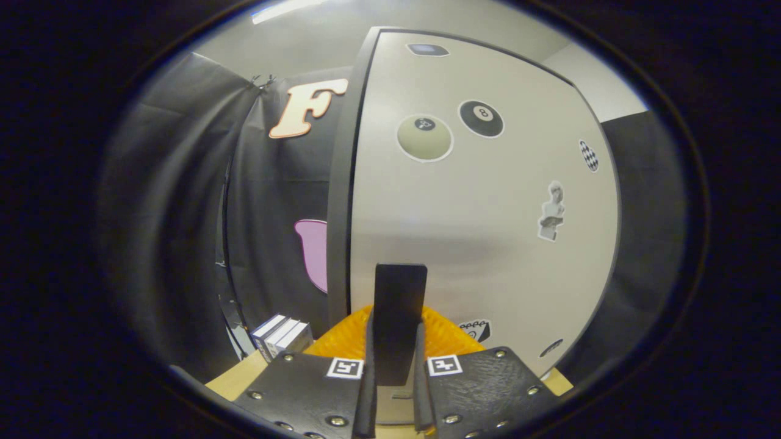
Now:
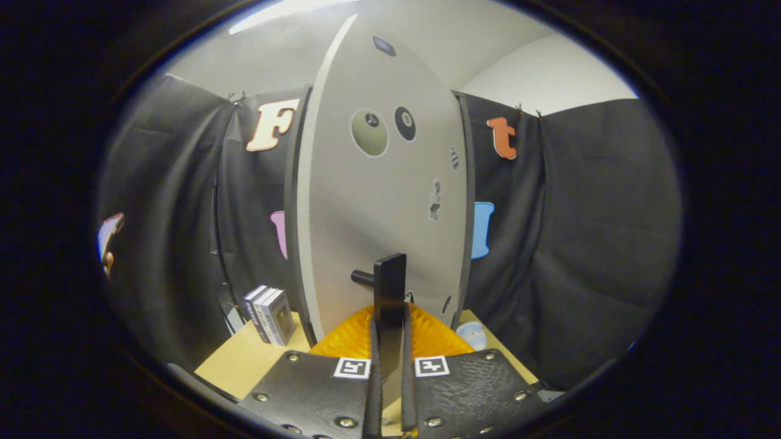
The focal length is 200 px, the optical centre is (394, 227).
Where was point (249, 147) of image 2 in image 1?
[272, 134]
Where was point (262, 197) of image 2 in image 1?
[286, 198]
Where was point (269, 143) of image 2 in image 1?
[299, 129]
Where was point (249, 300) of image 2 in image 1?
[259, 336]
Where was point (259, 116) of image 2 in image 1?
[288, 98]
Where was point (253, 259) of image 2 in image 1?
[269, 277]
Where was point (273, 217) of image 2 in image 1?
[299, 226]
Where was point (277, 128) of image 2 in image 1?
[310, 111]
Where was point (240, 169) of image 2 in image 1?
[260, 162]
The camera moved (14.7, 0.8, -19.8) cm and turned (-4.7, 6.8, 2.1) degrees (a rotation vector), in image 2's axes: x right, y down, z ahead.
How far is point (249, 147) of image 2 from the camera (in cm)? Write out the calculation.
Same point in image 1: (272, 134)
Lens distortion: too large to triangulate
Estimated depth ~ 68.1 cm
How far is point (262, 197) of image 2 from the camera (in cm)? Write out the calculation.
Same point in image 1: (286, 198)
Lens distortion: too large to triangulate
Estimated depth ~ 73.5 cm
